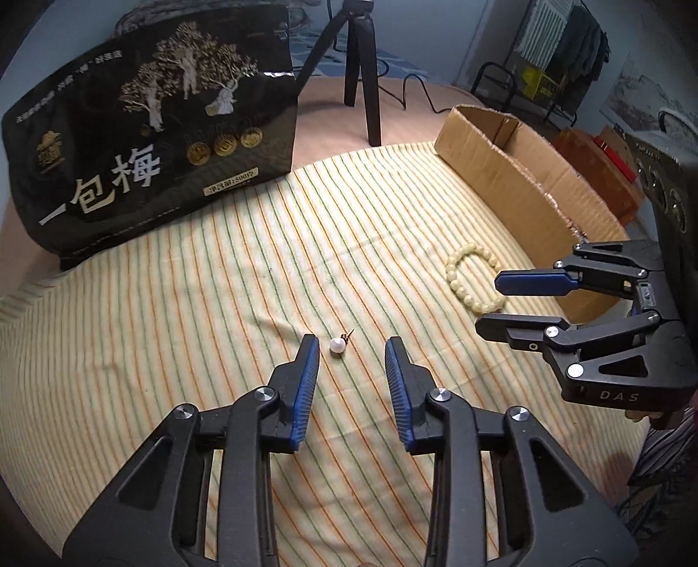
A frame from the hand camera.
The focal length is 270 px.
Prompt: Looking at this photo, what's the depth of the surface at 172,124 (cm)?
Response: 12.8 centimetres.

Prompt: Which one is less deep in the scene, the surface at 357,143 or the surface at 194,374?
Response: The surface at 194,374.

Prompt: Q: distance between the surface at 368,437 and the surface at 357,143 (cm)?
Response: 27.6 centimetres.

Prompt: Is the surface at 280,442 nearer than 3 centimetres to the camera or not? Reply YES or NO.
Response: NO.

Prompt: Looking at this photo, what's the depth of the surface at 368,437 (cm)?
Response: 12.3 centimetres.

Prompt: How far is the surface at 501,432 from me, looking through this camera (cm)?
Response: 6.1 centimetres.

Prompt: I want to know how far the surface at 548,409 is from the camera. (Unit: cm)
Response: 14.1 centimetres.

